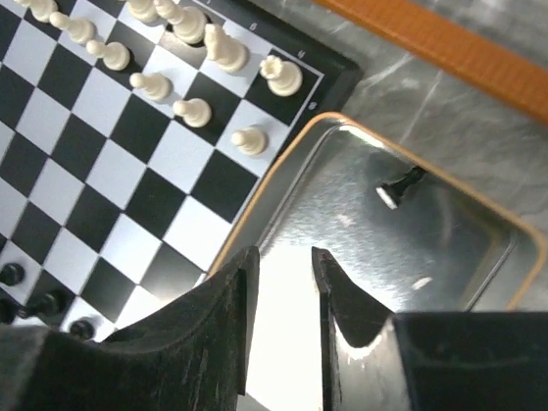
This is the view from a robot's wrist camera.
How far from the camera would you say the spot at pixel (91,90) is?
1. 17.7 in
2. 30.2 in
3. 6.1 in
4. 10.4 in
4. 10.4 in

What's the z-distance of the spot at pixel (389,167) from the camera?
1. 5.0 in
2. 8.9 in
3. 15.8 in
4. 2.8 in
2. 8.9 in

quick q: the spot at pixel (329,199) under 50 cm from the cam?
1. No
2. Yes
2. Yes

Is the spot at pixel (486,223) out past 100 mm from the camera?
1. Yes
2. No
1. Yes

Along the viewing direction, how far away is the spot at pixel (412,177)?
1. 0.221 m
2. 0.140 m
1. 0.221 m

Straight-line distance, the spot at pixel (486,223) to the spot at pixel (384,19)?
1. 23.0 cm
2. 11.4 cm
2. 11.4 cm

